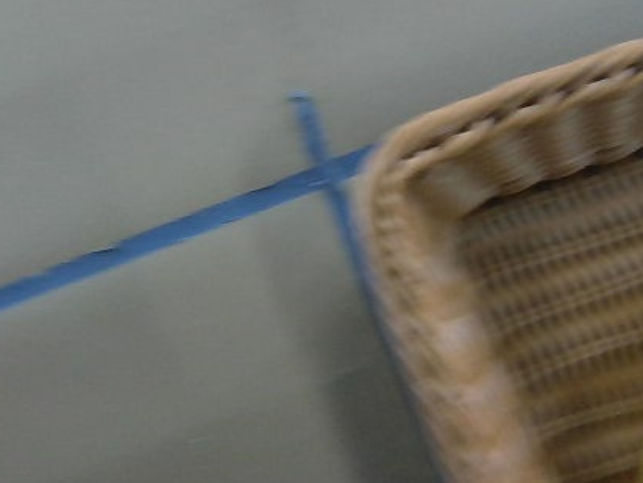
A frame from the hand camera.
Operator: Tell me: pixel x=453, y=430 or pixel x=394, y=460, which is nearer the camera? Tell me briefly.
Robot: Between pixel x=453, y=430 and pixel x=394, y=460, the one closer to the camera is pixel x=453, y=430.
